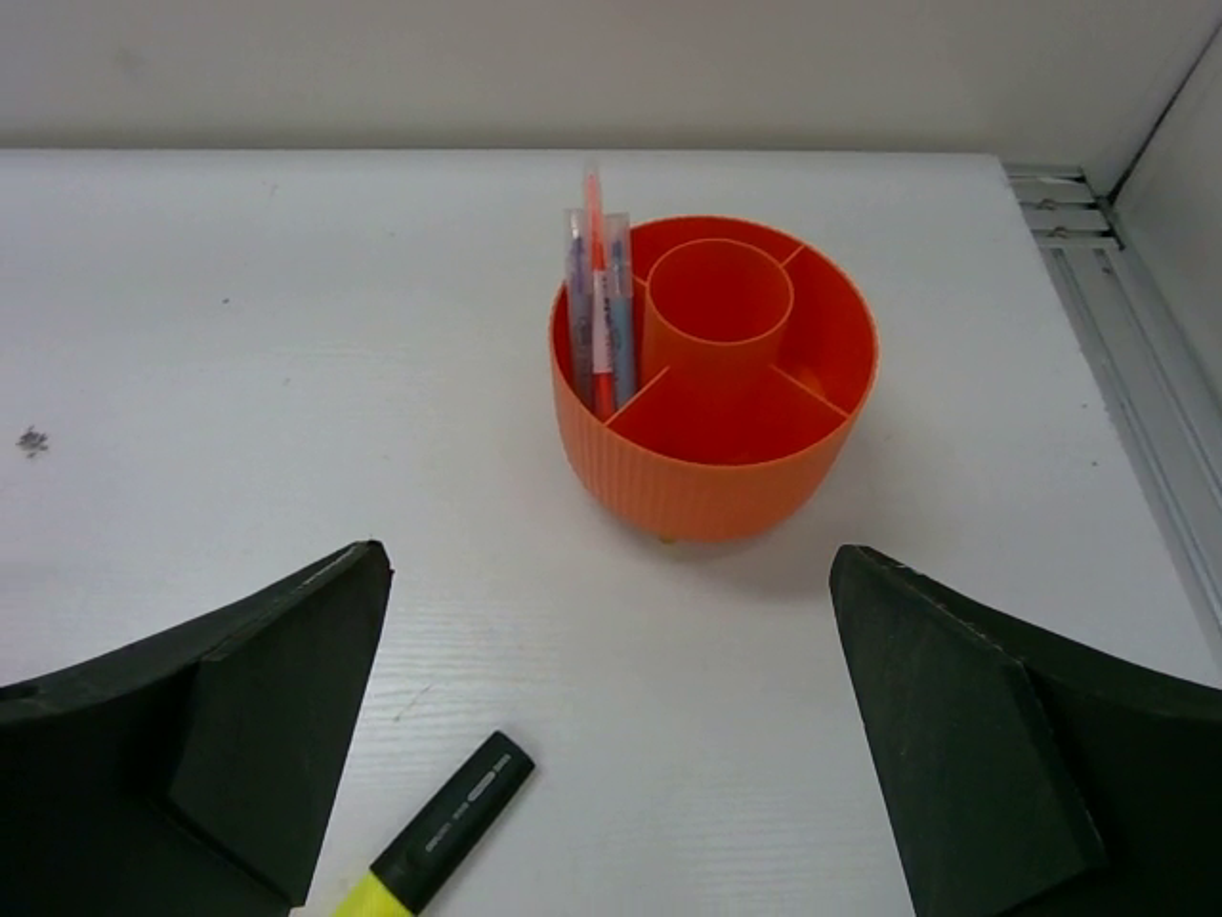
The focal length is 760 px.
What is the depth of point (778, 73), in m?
0.514
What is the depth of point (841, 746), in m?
0.334
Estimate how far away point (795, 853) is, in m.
0.311
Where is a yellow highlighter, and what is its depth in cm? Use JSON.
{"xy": [422, 858], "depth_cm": 29.6}
